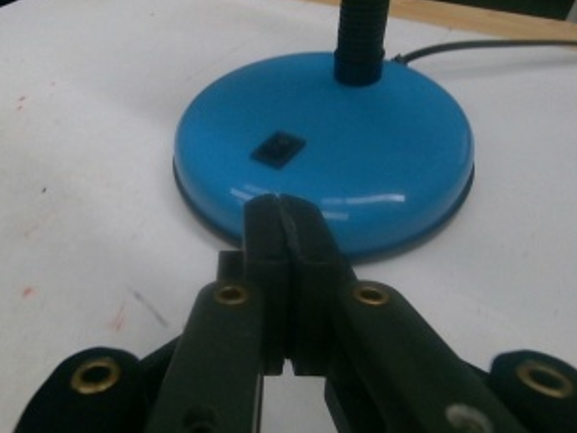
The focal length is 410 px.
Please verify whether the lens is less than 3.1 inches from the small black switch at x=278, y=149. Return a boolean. false
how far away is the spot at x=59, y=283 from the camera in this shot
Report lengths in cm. 16.0
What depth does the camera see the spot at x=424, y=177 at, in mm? 168
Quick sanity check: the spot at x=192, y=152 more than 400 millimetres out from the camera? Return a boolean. false
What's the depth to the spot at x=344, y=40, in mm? 203
